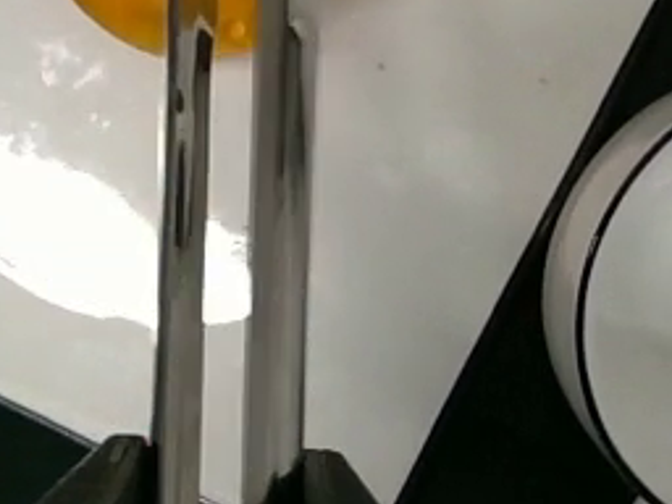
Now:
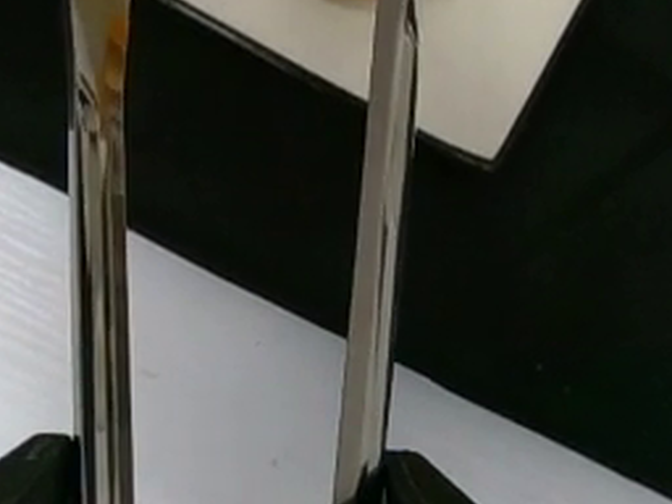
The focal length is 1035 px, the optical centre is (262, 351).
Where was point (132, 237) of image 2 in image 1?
out of view
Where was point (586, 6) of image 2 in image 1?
[445, 419]
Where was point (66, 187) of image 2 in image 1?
out of view
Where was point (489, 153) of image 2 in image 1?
out of view
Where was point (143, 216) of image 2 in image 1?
out of view
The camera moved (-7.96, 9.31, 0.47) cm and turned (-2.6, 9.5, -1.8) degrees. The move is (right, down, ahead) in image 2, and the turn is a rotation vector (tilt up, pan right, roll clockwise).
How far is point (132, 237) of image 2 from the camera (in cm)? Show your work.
Match in image 1: out of view, so can't triangulate
Depth by eye ~ 28.7 cm
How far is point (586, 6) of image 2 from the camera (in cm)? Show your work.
Match in image 1: (445, 419)
Lens distortion: small
Without the rotation = (445, 419) rotated by (2.6, -9.5, 1.8) degrees = (270, 374)
Shift in y = 374 - 6 = 368 px
Pixels from centre = 374 - 351 = 23 px
Depth = (focal length * move down - pixels from centre * move ahead) / shift = (1035 * 9.31 - 23 * 0.47) / 368 = (9635.85 - 10.81) / 368 = 9625.04 / 368 = 26.2 cm
